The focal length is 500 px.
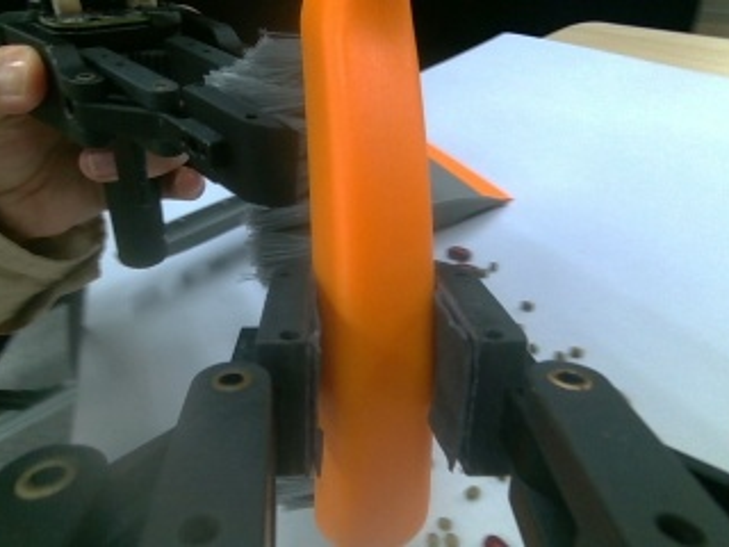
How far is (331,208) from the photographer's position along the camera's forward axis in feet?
0.272

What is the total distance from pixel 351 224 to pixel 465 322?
0.079ft

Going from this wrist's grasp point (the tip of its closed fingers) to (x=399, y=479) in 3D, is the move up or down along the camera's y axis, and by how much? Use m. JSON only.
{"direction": "down", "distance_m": 0.031}

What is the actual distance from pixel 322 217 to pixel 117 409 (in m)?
0.245

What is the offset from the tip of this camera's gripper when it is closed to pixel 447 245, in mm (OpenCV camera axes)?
(51, -24, 197)

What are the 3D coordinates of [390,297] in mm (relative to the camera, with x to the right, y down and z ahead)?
(4, 4, 85)

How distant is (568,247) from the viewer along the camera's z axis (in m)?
0.283

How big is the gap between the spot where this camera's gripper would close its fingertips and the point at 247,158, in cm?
4.8

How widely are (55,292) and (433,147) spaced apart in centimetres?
29.2

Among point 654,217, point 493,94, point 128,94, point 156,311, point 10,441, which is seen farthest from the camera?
point 10,441

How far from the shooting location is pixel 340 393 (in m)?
0.087

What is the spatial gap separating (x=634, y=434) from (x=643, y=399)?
16.8cm

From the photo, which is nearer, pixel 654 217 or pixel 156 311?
pixel 654 217

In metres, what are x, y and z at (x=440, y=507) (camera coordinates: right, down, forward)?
(0.029, 0.088, 0.190)

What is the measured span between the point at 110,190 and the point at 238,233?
195 millimetres

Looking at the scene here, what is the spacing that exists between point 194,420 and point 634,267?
0.837 feet

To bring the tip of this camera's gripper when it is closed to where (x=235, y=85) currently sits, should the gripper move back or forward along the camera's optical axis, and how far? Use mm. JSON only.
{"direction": "forward", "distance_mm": 28}

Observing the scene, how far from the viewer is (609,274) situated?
260 millimetres

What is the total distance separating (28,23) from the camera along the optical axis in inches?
6.20

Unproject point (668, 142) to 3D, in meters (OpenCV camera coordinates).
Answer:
(0.196, -0.085, 0.335)

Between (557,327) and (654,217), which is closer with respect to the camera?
(557,327)

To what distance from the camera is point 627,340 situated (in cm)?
22.8

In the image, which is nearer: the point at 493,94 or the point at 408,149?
the point at 408,149

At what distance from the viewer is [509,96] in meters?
0.447

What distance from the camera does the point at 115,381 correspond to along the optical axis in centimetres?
28.9

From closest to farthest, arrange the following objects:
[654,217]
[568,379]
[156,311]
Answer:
[568,379], [654,217], [156,311]

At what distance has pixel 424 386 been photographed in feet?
0.295
